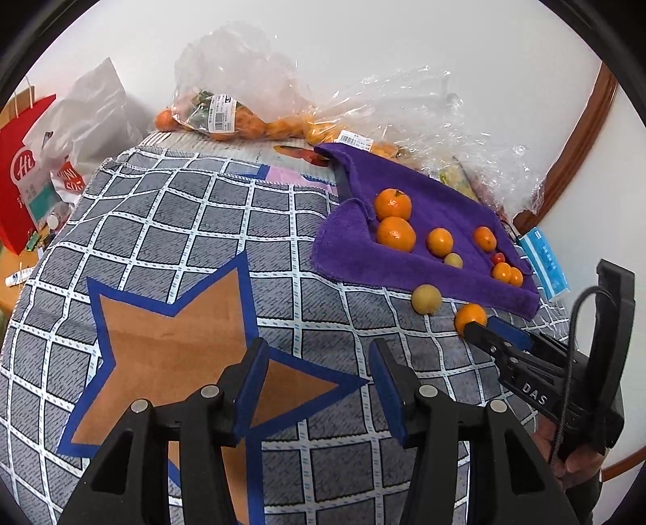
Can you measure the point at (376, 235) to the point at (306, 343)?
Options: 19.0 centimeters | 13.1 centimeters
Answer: 13.1 centimeters
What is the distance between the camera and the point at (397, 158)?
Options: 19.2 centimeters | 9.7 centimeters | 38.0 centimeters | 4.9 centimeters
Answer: 38.0 centimeters
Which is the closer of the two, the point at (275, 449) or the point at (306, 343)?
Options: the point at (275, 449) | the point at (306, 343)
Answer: the point at (275, 449)
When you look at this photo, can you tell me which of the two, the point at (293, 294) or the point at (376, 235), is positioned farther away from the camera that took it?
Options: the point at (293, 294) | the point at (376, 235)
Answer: the point at (376, 235)
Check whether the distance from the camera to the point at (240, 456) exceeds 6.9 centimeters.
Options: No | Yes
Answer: Yes
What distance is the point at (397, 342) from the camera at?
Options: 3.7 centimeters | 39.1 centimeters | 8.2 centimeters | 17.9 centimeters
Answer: 17.9 centimeters
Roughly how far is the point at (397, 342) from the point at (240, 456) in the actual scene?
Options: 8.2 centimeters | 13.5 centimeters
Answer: 13.5 centimeters
